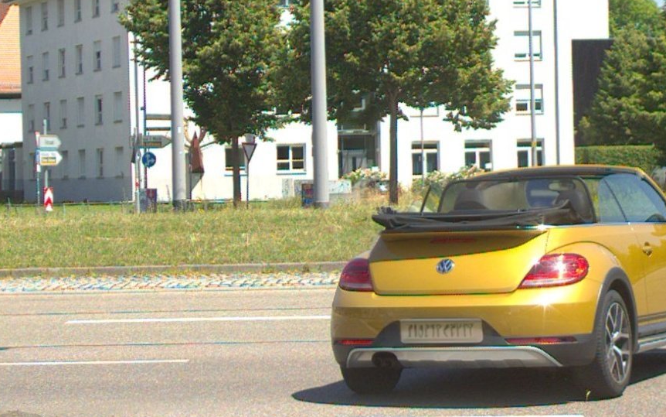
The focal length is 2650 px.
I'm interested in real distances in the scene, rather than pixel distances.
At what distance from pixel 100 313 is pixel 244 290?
329 cm

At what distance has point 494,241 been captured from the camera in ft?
52.4

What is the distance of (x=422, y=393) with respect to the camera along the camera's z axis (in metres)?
17.0

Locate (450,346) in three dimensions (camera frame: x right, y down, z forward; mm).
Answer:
(698, 809, 15698)

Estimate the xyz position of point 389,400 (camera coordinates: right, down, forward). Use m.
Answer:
(0.35, 1.18, 16.46)

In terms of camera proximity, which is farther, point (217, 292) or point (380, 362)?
point (217, 292)

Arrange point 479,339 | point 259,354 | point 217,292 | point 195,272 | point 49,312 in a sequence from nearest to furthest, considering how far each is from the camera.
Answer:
1. point 479,339
2. point 259,354
3. point 49,312
4. point 217,292
5. point 195,272

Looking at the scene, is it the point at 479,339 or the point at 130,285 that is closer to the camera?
the point at 479,339

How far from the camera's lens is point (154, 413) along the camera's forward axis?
16143mm

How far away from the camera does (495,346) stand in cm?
1565

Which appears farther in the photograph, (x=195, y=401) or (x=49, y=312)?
(x=49, y=312)

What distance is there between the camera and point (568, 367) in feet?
51.7

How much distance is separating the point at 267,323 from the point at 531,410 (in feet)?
24.5

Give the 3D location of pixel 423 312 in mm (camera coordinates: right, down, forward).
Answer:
(541, 615, 15785)

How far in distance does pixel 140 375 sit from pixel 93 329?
428 cm

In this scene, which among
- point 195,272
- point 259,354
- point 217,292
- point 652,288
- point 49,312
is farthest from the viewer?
point 195,272

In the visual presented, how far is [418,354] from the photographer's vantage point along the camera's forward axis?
15.9 metres

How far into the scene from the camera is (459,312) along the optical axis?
51.6 feet

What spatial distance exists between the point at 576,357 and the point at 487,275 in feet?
2.36

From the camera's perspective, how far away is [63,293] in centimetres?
2746

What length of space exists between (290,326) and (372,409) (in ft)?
21.6

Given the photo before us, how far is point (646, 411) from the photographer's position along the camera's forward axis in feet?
51.6

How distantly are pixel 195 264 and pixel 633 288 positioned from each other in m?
14.2
